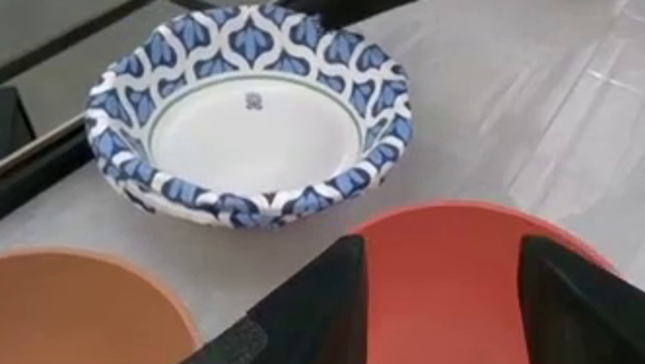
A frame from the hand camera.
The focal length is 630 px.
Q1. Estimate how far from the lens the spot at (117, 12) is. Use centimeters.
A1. 185.9cm.

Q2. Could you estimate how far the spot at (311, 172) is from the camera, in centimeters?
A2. 37.8cm.

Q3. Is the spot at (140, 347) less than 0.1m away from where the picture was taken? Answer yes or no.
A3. No.

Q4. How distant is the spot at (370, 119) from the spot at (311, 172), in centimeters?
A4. 4.7cm.

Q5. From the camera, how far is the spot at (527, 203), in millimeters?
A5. 383mm.

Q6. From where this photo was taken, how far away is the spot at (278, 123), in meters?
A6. 0.409m.

